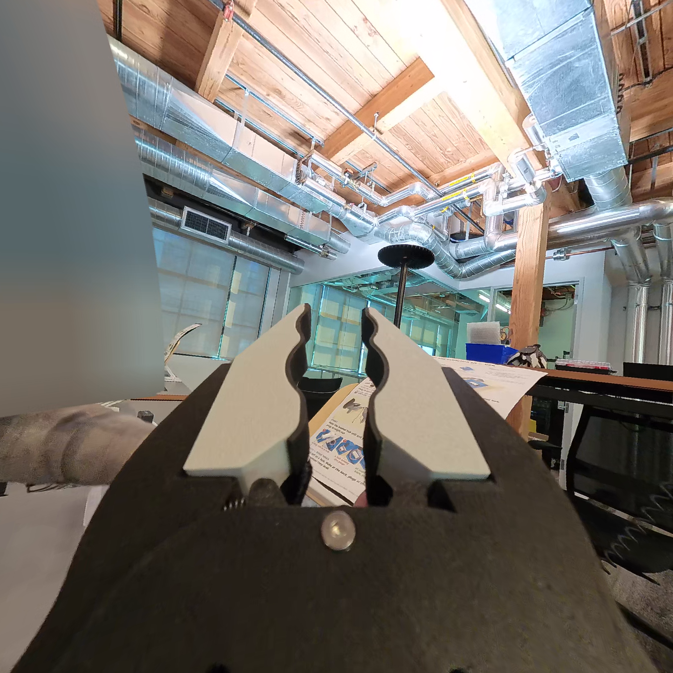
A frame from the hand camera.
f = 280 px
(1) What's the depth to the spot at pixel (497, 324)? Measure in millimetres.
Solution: 1496 mm.
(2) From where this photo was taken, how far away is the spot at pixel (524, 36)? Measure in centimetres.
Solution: 124.1 cm.
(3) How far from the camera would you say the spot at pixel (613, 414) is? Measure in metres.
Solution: 1.553 m.
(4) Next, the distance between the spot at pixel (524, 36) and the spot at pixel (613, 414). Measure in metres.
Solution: 1.906 m.
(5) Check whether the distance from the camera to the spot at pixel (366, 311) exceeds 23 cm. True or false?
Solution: False.
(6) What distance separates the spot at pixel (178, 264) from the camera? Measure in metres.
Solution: 4.923 m.
